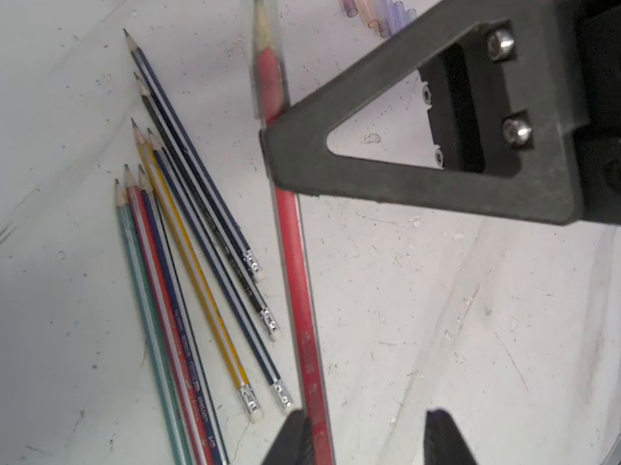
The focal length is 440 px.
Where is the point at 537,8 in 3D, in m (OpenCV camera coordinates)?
(0.054, -0.050, 0.095)

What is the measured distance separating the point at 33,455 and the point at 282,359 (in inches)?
4.78

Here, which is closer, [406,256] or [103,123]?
[103,123]

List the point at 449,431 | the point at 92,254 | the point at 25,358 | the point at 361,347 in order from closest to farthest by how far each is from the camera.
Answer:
the point at 449,431 → the point at 25,358 → the point at 92,254 → the point at 361,347

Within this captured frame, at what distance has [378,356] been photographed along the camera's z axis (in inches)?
11.60

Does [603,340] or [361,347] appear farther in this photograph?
[603,340]

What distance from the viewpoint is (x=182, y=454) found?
0.820ft

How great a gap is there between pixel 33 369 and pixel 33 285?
40 millimetres

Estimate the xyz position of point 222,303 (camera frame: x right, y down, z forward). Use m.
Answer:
(-0.050, 0.038, 0.281)

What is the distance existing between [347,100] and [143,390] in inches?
8.18

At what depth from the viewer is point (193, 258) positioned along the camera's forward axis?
27.9 cm

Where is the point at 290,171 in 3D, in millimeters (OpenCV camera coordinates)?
(-4, -14, 109)

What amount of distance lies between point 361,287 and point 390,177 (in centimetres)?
20.4

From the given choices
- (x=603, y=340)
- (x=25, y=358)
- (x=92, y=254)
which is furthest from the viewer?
(x=603, y=340)

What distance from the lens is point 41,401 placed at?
0.247 metres

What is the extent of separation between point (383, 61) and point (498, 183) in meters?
0.041

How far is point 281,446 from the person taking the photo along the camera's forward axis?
0.087 metres

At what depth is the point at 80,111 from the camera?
29.4 cm

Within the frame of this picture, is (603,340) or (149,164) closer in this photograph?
(149,164)

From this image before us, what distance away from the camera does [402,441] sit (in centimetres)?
28.3

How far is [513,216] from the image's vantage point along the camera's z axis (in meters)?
0.106

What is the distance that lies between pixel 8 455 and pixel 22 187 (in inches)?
4.99

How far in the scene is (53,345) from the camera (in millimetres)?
255
